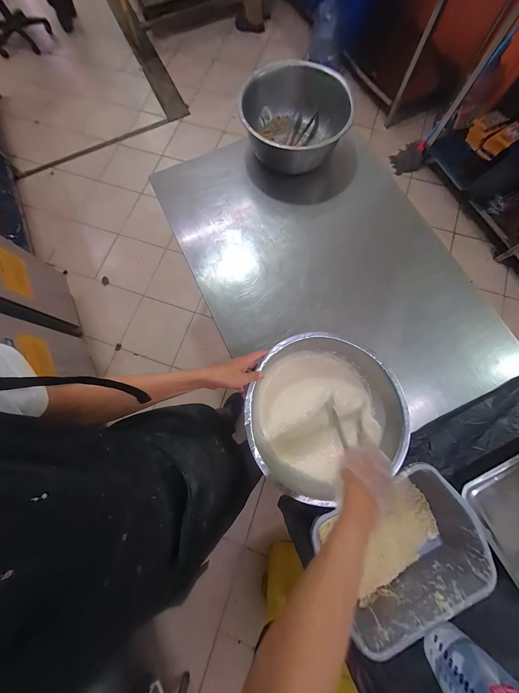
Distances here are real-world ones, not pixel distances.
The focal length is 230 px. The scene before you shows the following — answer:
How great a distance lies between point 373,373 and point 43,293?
1.867 meters

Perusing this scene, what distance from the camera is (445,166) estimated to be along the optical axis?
1683 mm

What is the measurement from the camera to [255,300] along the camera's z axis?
0.724 meters

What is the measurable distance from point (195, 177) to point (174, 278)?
0.976 m

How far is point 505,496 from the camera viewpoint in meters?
0.626

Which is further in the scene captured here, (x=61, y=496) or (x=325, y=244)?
(x=325, y=244)

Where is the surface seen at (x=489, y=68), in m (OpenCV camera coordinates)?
(1.465, -1.767, 1.432)

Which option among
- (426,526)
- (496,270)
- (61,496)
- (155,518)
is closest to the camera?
(61,496)

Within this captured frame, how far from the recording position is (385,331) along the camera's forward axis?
0.776 meters

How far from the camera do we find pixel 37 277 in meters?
1.355

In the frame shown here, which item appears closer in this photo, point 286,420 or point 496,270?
point 286,420

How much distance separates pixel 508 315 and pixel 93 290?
2768 millimetres

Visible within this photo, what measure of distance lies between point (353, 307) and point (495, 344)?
41.5 cm

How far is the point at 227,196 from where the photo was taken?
0.911 m

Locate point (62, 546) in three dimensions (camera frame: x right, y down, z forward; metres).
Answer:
(-0.182, 0.184, 0.208)

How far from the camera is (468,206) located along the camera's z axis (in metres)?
1.629

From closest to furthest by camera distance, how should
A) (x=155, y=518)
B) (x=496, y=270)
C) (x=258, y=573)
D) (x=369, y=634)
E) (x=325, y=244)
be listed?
(x=155, y=518) → (x=369, y=634) → (x=325, y=244) → (x=258, y=573) → (x=496, y=270)

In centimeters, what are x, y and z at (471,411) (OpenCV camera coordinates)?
(58.0, 17.9, 61.6)

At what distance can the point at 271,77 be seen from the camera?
2.524 ft

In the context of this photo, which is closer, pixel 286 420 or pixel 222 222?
pixel 286 420

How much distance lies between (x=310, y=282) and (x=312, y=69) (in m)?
0.711

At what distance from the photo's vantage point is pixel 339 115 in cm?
76.4

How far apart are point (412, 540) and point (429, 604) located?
10.8 centimetres
